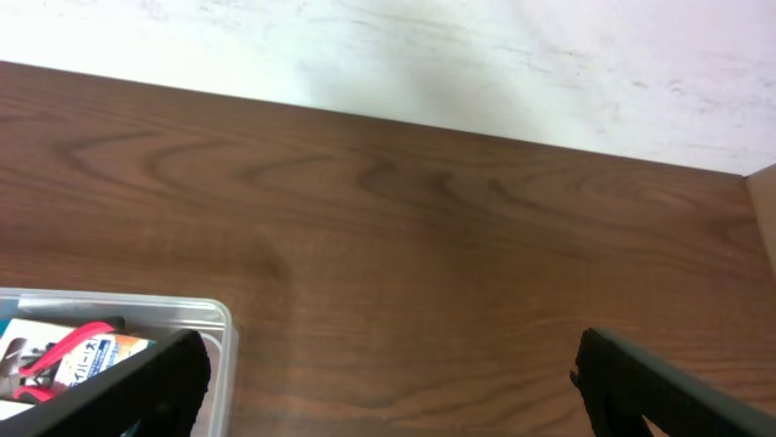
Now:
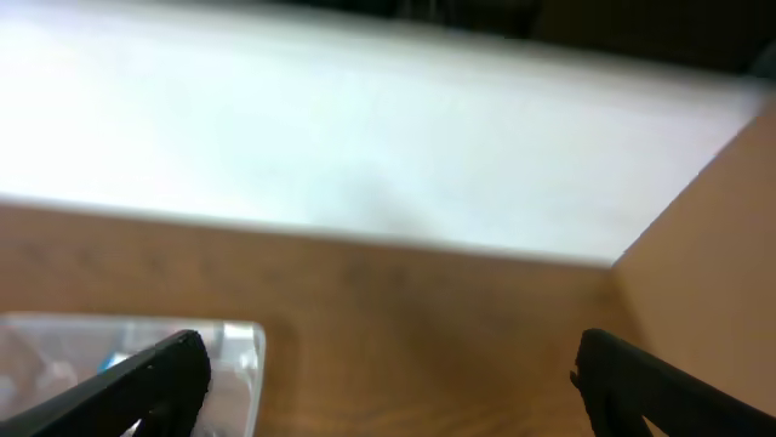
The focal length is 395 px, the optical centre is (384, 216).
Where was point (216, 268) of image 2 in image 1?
[162, 164]
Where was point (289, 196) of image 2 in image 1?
[265, 46]
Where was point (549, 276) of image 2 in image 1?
[657, 186]
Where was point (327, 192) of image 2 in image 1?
[331, 42]
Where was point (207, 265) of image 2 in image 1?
[149, 158]
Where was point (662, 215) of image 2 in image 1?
out of view
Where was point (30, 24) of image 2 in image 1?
out of view
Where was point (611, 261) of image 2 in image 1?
[752, 167]
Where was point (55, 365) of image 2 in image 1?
out of view
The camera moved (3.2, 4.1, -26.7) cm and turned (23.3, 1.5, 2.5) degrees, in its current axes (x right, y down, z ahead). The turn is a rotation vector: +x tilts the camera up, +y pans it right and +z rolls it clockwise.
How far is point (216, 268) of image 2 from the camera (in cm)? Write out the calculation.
In image 1: (162, 164)
Lens distortion: small
With the camera's turn undone = (162, 164) rotated by (-23.3, -1.5, -2.5) degrees = (141, 339)
Parallax in x = 141 − 216 = -75 px
Pixels from centre = 141 − 384 = -243 px
Depth = (focal length × move right − pixels from centre × move ahead) / parallax = (395 × 3.2 − (-243) × (-26.7)) / (-75) = (1264 − 6488.1) / (-75) = -5224.1 / (-75) = 69.7 cm
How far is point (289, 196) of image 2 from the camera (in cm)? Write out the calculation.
In image 1: (265, 46)
Lens distortion: small
With the camera's turn undone = (265, 46) rotated by (-23.3, -1.5, -2.5) degrees = (260, 220)
Parallax in x = 260 − 289 = -29 px
Pixels from centre = 260 − 384 = -124 px
Depth = (focal length × move right − pixels from centre × move ahead) / parallax = (395 × 3.2 − (-124) × (-26.7)) / (-29) = (1264 − 3310.8) / (-29) = -2046.8 / (-29) = 70.6 cm
